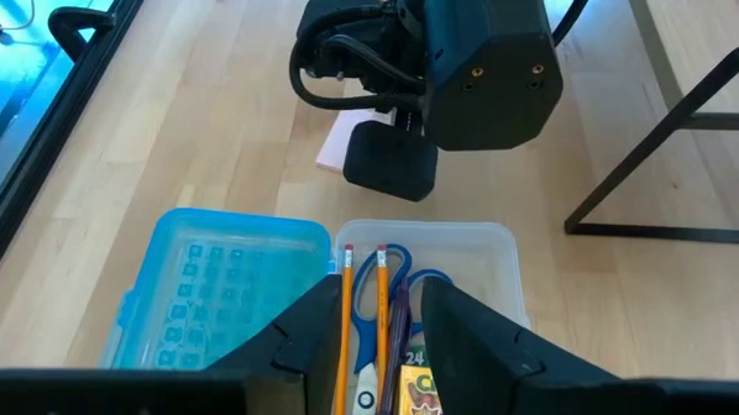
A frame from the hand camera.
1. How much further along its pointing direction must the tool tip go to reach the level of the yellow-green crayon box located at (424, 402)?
96 millimeters.
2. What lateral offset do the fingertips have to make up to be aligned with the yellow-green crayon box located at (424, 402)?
37 millimeters right.
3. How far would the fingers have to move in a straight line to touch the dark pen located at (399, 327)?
187 millimeters.
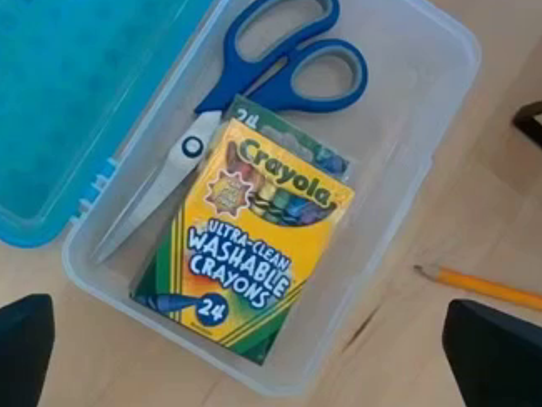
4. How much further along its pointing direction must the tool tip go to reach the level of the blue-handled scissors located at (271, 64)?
207 millimeters.
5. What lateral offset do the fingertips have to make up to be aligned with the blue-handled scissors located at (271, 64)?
27 millimeters right.
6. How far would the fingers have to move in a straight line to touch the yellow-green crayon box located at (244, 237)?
148 millimeters.
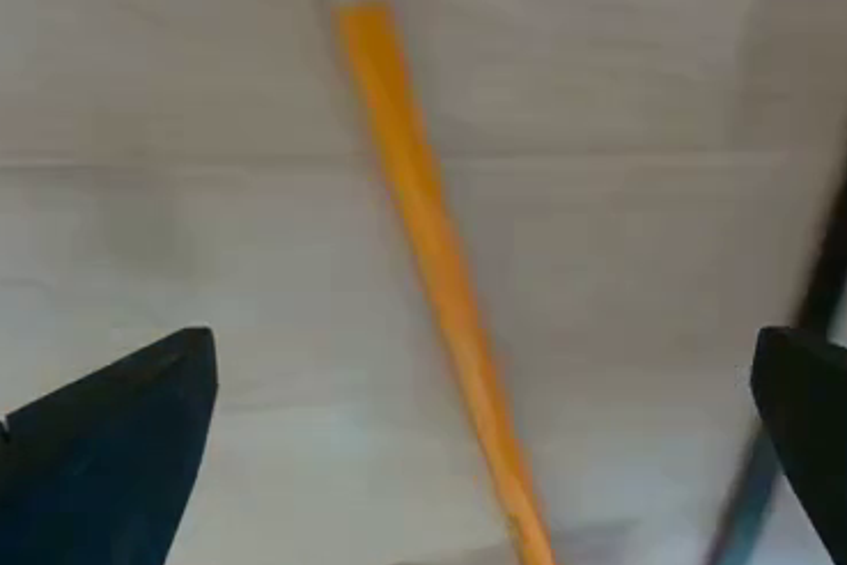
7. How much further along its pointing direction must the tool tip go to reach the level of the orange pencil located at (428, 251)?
28 millimeters.
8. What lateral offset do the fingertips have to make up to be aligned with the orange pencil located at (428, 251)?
7 millimeters left.
